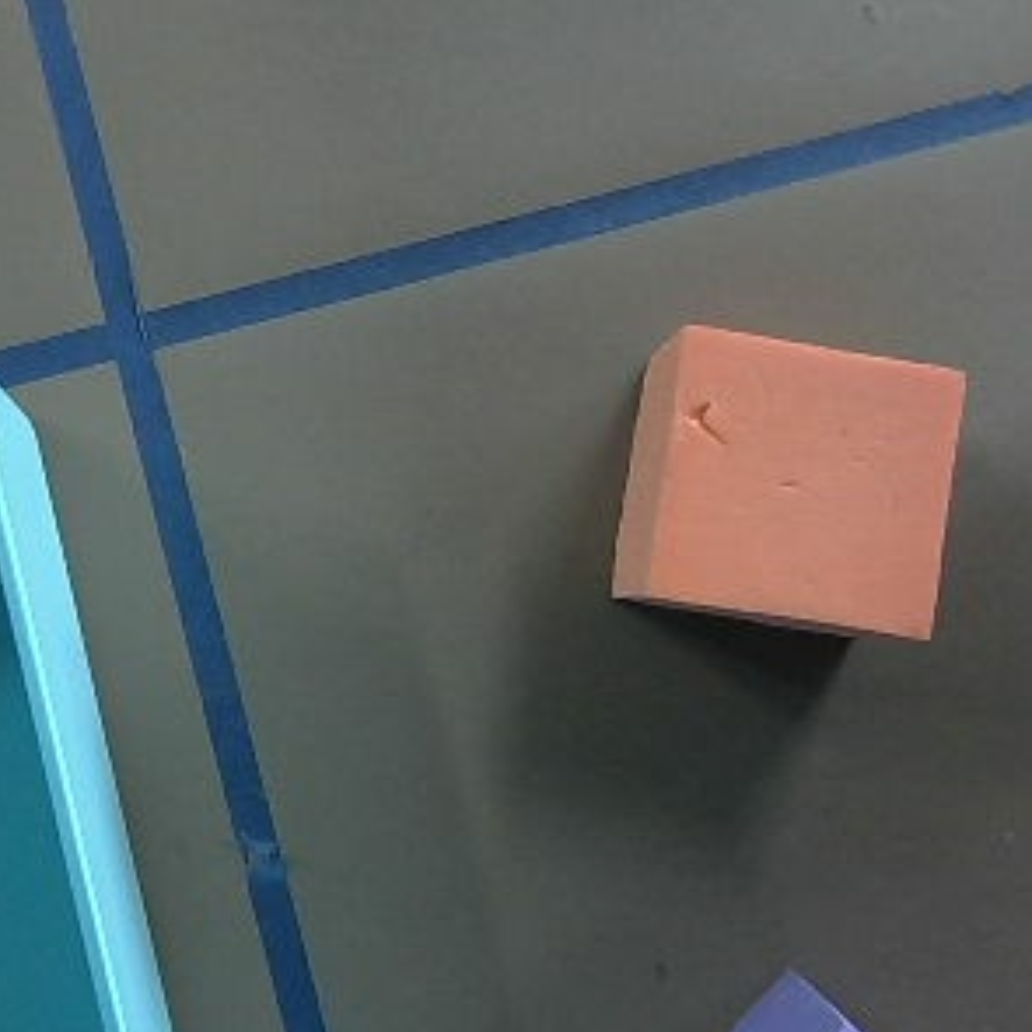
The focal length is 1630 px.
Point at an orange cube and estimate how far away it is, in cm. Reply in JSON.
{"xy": [795, 463], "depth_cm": 35.2}
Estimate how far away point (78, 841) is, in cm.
30.4
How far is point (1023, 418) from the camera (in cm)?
41.2
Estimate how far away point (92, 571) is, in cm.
40.8
